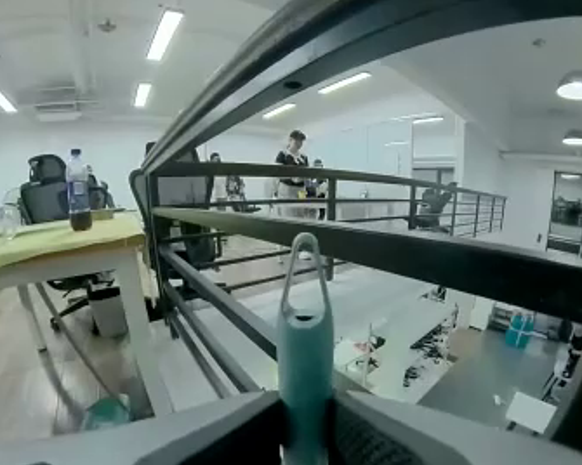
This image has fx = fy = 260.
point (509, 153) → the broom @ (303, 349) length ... 6835 millimeters.
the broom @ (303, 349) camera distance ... 86 millimeters.
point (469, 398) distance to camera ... 3389 millimeters.
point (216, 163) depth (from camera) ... 1464 millimeters.
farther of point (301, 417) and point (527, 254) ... Point (527, 254).
